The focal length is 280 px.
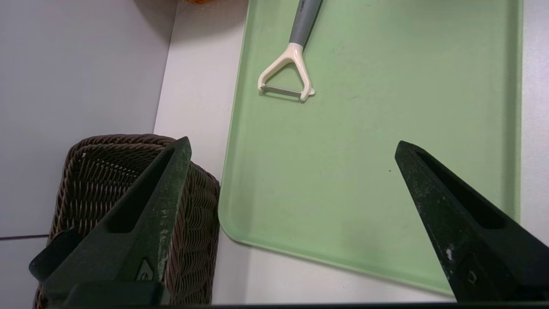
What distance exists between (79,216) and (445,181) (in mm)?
379

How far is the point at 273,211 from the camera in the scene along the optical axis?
0.294 m

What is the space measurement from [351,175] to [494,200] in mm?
107

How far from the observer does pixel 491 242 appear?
70 mm

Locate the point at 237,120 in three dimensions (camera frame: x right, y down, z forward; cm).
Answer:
(-4.4, -4.4, 33.6)

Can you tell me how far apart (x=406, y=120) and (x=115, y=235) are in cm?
23.7

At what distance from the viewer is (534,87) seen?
7.95 inches

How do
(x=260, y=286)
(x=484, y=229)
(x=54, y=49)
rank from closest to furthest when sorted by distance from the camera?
(x=484, y=229) → (x=260, y=286) → (x=54, y=49)

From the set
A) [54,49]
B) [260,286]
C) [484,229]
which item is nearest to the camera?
[484,229]

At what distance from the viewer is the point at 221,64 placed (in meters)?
0.376

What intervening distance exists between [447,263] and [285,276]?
21.5 centimetres

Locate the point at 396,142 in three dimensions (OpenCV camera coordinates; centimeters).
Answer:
(10.7, -1.2, 24.2)

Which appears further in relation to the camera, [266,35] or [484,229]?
[266,35]

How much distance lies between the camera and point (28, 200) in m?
0.299

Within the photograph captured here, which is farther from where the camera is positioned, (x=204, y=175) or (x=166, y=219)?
(x=204, y=175)

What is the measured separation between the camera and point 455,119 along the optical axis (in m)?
0.222

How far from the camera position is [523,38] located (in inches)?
8.27

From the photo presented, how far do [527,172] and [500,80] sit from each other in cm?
7.2

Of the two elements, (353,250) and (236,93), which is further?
(236,93)

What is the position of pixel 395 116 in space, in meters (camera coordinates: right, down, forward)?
(0.108, -0.036, 0.246)

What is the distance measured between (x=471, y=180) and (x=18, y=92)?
0.436 metres

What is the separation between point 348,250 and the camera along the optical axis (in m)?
0.248

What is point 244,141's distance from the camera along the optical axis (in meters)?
0.329
